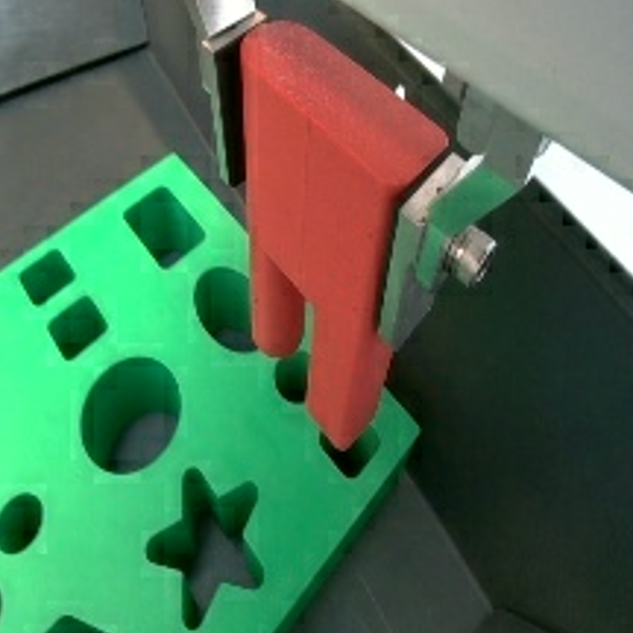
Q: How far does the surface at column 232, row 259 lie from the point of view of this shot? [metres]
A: 0.291m.
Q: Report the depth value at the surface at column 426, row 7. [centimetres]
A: 7.5cm.
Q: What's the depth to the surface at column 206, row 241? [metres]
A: 0.296m.
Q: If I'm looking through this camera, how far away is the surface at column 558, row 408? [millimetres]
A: 207mm.
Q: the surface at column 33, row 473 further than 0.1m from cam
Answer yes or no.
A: Yes.
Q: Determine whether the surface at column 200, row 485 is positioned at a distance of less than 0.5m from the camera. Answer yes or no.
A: Yes.
